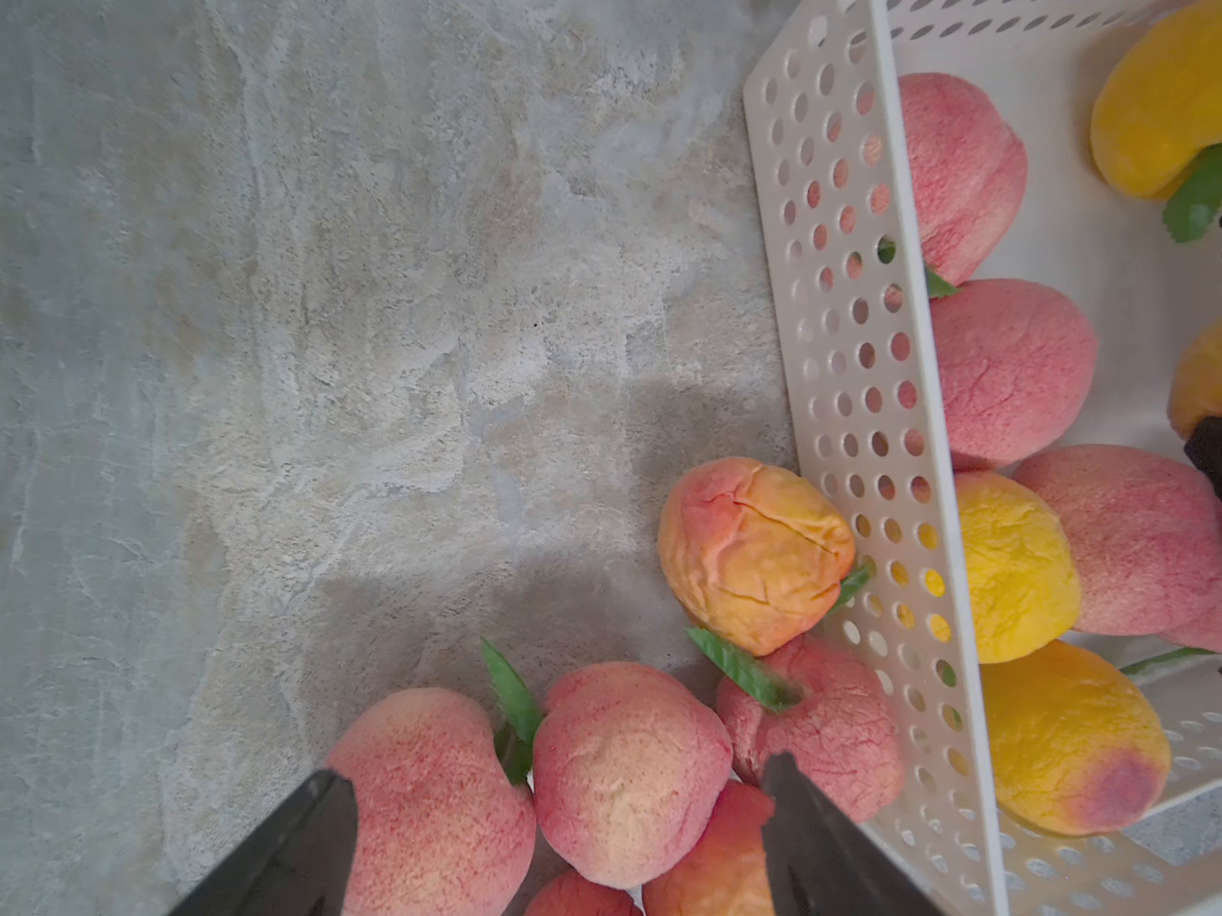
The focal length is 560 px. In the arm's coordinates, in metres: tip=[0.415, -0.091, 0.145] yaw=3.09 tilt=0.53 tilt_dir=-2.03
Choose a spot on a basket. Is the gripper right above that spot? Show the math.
Basket: pixel (1061, 882)
Where the gripper would land: (492, 609)
Error right in the picture ≈ 0.199 m
Error up in the picture ≈ -0.090 m
Picture right, in the arm's axes = (cos(yaw), sin(yaw)) = (cos(3.09), sin(3.09)) = (-0.999, 0.052)
Picture up, in the arm's axes = (-sin(yaw), cos(yaw)) = (-0.052, -0.999)
Move = error right · picture right + error up · picture up = 0.199 · (-0.999, 0.052) + (-0.090) · (-0.052, -0.999) = (-0.194, 0.100) m
New position = tip + move = (0.415, -0.091) + (-0.194, 0.100) = (0.221, 0.009) m
Length of the move = √((-0.194)² + 0.100²) = 0.218 m
Lined up (within 0.02 m)? 0.218 ≥ 0.02, so no
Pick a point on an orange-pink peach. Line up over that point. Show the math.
Orange-pink peach: pixel (631, 746)
Where the gripper would land: (492, 609)
Error right in the picture ≈ 0.037 m
Error up in the picture ≈ -0.028 m
Picture right, in the arm's axes = (cos(yaw), sin(yaw)) = (cos(3.09), sin(3.09)) = (-0.999, 0.052)
Picture up, in the arm's axes = (-sin(yaw), cos(yaw)) = (-0.052, -0.999)
Move = error right · picture right + error up · picture up = 0.037 · (-0.999, 0.052) + (-0.028) · (-0.052, -0.999) = (-0.036, 0.030) m
New position = tip + move = (0.415, -0.091) + (-0.036, 0.030) = (0.379, -0.061) m
Length of the move = √((-0.036)² + 0.030²) = 0.047 m
Already lined up (within 0.02 m)? 0.047 ≥ 0.02, so no
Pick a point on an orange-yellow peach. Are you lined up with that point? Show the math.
Orange-yellow peach: pixel (754, 540)
Where the gripper would land: (492, 609)
Error right in the picture ≈ 0.085 m
Error up in the picture ≈ 0.027 m
Picture right, in the arm's axes = (cos(yaw), sin(yaw)) = (cos(3.09), sin(3.09)) = (-0.999, 0.052)
Picture up, in the arm's axes = (-sin(yaw), cos(yaw)) = (-0.052, -0.999)
Move = error right · picture right + error up · picture up = 0.085 · (-0.999, 0.052) + 0.027 · (-0.052, -0.999) = (-0.086, -0.023) m
New position = tip + move = (0.415, -0.091) + (-0.086, -0.023) = (0.329, -0.114) m
Length of the move = √((-0.086)² + (-0.023)²) = 0.089 m
Lined up (within 0.02 m)? 0.089 ≥ 0.02, so no
